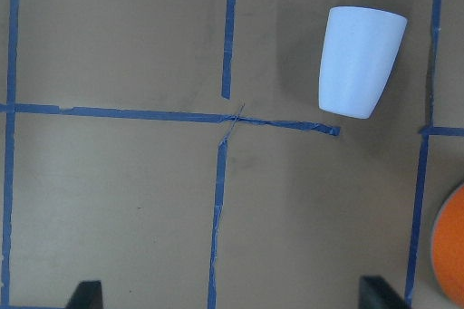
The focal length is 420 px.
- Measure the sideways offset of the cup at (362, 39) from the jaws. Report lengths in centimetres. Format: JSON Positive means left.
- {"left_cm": -15.0}
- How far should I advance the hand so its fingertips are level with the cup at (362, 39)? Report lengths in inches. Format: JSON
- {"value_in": 10.7}
